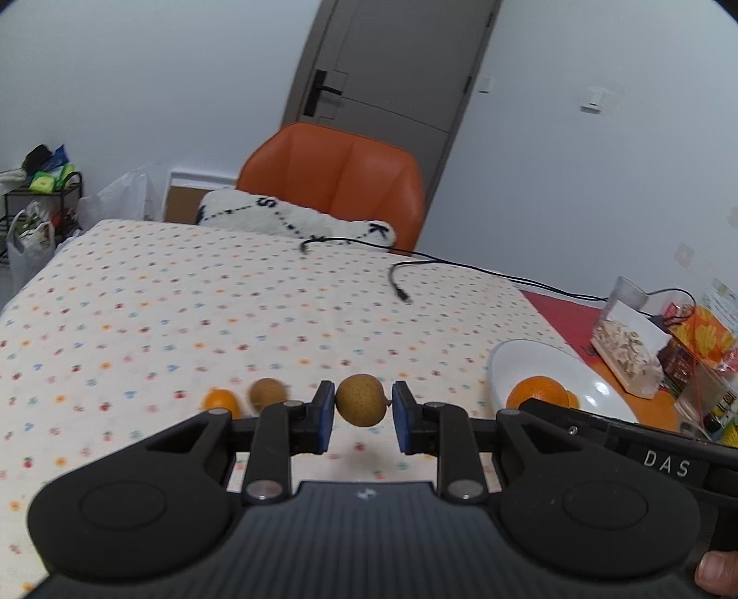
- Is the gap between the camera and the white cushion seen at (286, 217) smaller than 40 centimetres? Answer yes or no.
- no
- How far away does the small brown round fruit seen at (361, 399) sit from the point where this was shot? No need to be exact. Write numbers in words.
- fifteen centimetres
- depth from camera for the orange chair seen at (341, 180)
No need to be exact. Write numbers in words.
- eighty-five centimetres
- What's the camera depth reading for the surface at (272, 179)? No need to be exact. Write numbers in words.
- seventy-nine centimetres
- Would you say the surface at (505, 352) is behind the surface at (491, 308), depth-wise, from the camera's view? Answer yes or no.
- no
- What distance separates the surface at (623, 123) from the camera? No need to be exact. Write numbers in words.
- seventy-three centimetres
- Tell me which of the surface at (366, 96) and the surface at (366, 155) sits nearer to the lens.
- the surface at (366, 155)
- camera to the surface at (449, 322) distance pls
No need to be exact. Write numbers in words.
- forty-one centimetres
